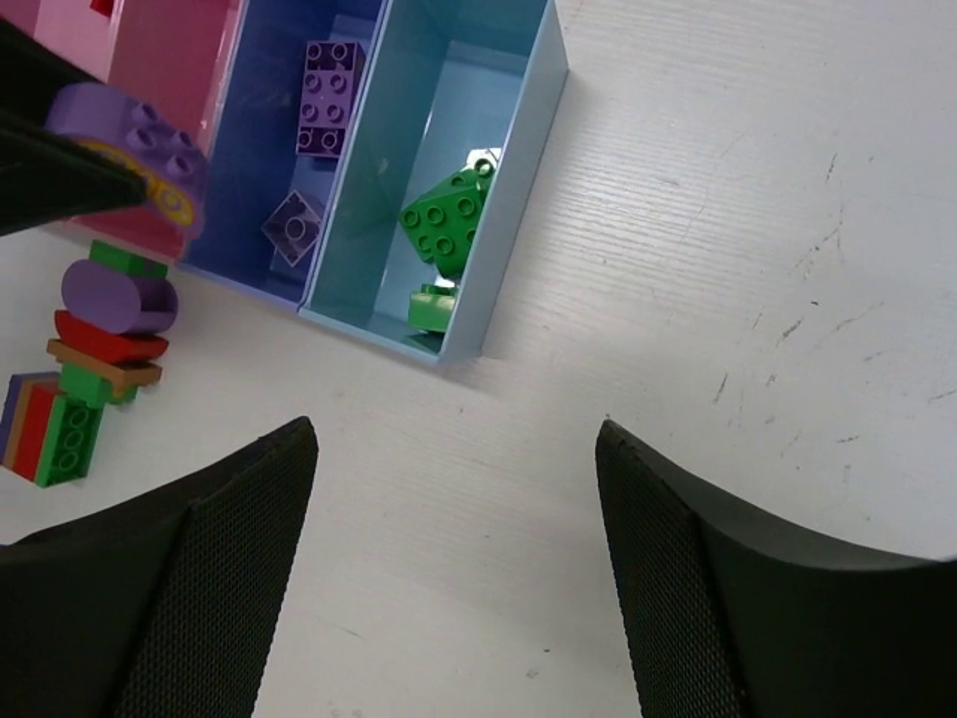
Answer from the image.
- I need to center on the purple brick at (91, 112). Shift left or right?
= left
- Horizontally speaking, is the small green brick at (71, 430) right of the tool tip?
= no
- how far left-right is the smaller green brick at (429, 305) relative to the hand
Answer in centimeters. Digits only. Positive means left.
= 2.0
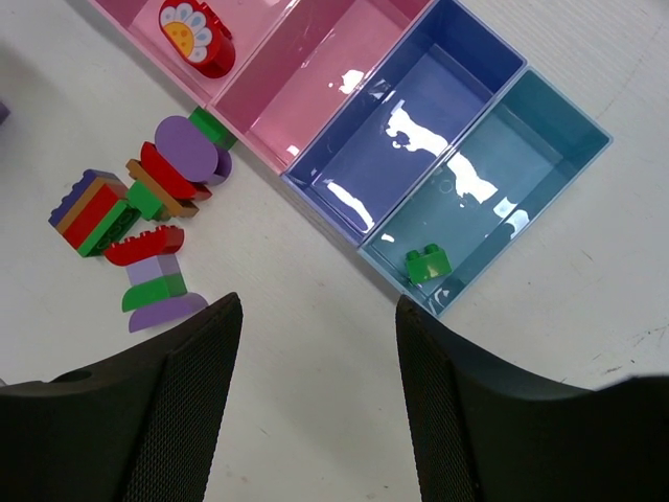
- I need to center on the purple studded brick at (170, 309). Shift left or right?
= left
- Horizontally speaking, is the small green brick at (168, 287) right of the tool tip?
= no
